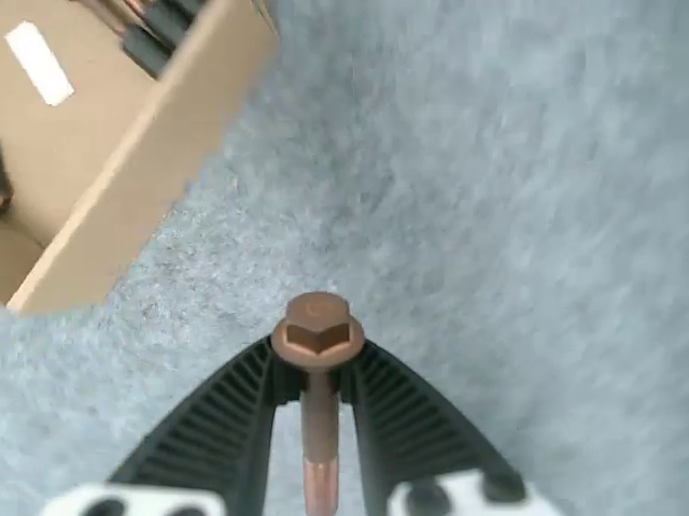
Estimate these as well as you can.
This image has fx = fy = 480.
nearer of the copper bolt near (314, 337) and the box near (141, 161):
The copper bolt.
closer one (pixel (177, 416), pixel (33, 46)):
Pixel (177, 416).
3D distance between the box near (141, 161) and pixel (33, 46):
13.8 centimeters.
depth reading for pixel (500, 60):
25.4 centimeters.
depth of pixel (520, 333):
26.0 centimeters.
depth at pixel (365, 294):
27.1 centimeters.
